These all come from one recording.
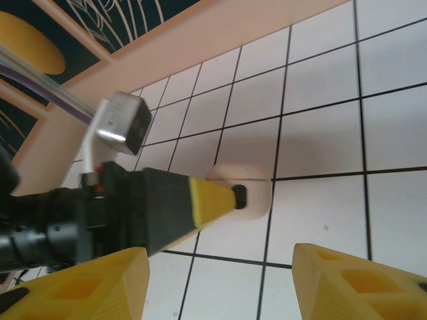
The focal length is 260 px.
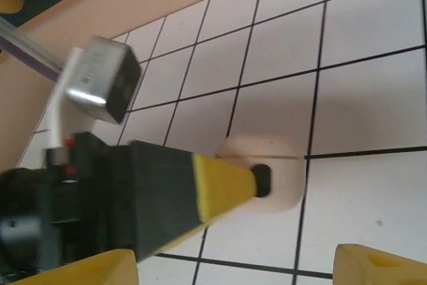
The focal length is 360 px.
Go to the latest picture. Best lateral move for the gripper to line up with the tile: right.
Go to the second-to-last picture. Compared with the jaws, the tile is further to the right in the image.
